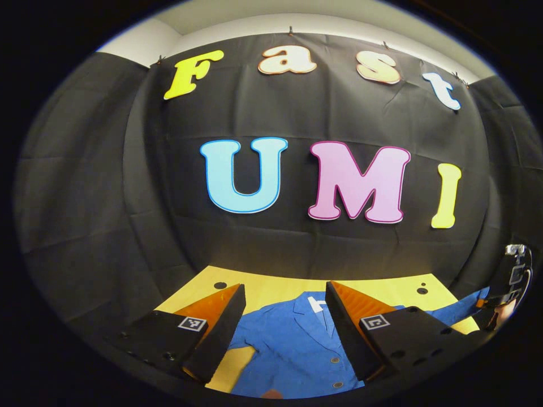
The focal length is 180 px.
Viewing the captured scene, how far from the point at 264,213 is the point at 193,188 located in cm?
32.8

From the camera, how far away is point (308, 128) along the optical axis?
1.882 ft

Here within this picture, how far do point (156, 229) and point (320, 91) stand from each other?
1.001 meters

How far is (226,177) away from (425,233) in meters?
0.860

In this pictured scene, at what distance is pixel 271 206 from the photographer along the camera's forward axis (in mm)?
666

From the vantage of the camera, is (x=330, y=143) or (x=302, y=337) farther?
(x=330, y=143)

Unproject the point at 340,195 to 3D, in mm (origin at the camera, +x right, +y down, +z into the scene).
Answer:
(241, -34, 597)

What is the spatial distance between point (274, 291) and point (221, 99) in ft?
2.965

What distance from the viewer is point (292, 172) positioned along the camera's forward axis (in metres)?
0.623

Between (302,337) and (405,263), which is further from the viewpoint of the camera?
(405,263)

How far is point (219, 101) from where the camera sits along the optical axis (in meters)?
0.606

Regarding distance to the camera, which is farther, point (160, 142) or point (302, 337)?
point (160, 142)

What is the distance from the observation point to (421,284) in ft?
1.739

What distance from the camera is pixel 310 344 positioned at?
35.8cm

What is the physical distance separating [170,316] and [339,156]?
0.624m

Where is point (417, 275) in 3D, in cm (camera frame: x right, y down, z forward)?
(71.0, 39.6, 60.1)

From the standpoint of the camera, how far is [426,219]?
0.534m

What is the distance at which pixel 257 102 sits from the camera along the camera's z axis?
1.942ft

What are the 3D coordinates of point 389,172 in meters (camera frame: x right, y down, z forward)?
(0.416, -0.129, 0.536)

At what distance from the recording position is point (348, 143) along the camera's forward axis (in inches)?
21.68

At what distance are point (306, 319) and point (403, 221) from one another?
54.1 cm
